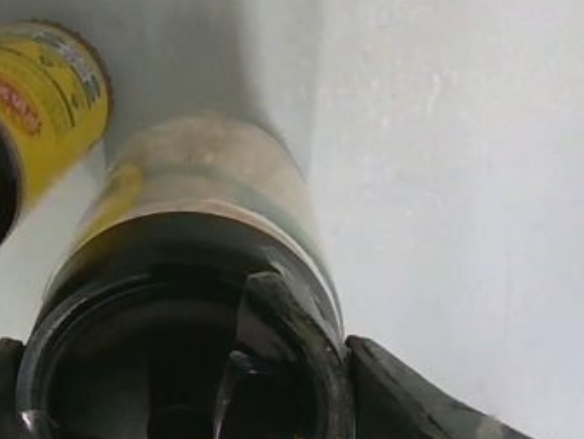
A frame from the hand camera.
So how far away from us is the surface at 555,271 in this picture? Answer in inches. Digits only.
10.3
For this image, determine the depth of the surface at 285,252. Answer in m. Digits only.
0.137
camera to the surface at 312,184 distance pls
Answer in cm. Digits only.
24.4
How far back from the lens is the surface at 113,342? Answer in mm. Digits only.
121
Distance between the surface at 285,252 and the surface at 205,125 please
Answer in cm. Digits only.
8.7
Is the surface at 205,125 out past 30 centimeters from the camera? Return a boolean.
false
